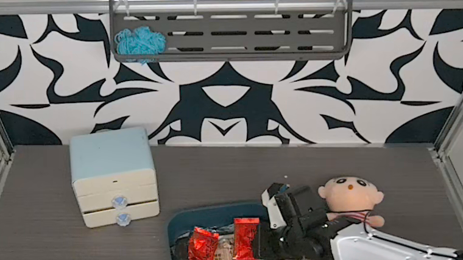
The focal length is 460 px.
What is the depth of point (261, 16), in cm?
95.0
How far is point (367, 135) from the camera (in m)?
1.252
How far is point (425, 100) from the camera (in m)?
1.153
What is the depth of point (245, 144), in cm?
126.4
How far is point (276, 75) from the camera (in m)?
1.109
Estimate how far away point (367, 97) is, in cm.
113.6
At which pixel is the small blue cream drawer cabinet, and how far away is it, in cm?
(113, 175), 96.7 cm
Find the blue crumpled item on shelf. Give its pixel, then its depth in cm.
(142, 42), 92.0 cm
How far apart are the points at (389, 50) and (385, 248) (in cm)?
62.7
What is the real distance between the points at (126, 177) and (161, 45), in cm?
27.8
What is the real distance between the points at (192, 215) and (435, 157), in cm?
70.2
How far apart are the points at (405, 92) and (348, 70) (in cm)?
16.5
